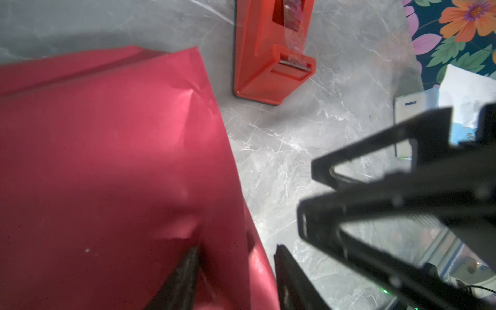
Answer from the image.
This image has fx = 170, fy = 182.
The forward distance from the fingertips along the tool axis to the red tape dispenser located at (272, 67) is 0.083m.
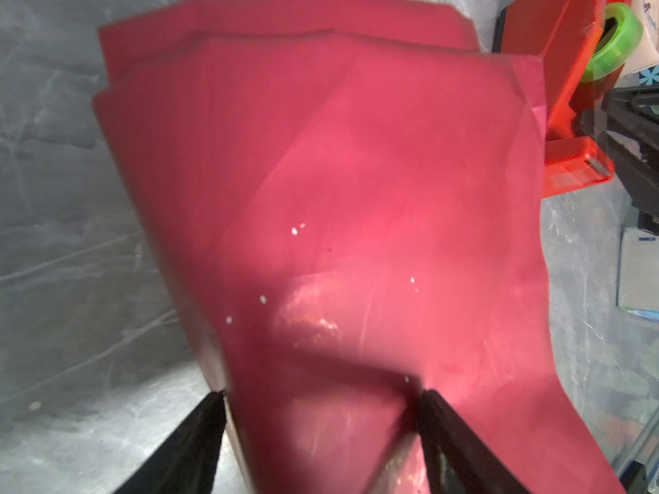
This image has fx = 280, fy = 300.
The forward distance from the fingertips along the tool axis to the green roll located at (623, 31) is 0.174m.
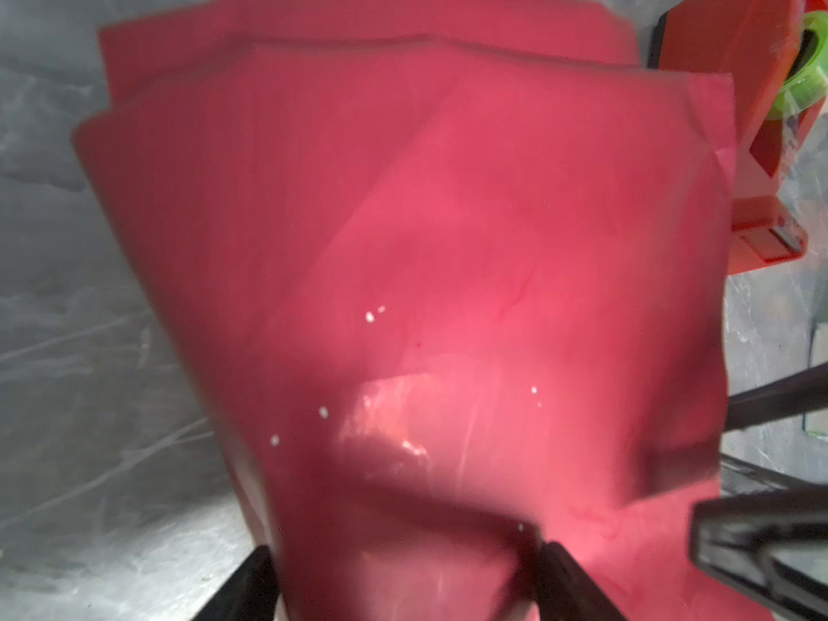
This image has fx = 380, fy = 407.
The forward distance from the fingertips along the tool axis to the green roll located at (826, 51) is 0.156m.
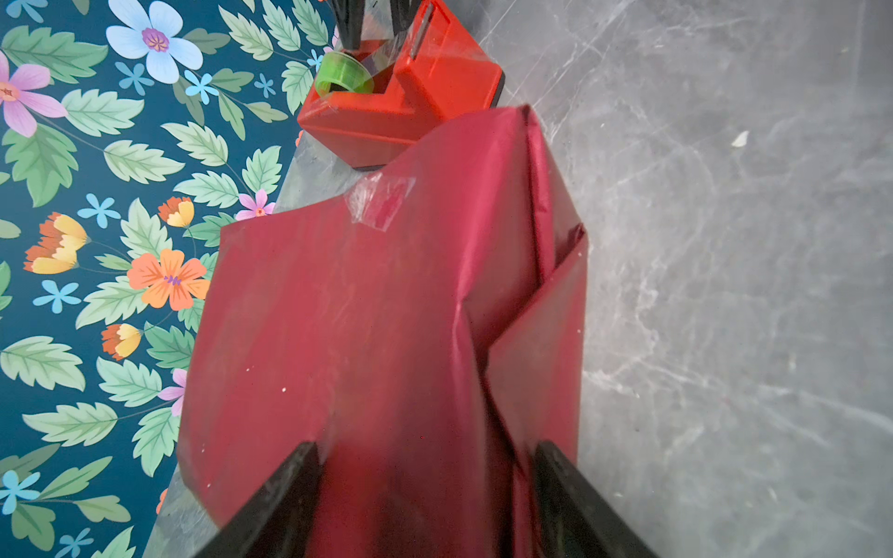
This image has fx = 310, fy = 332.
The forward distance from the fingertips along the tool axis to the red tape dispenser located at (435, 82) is 0.144m.
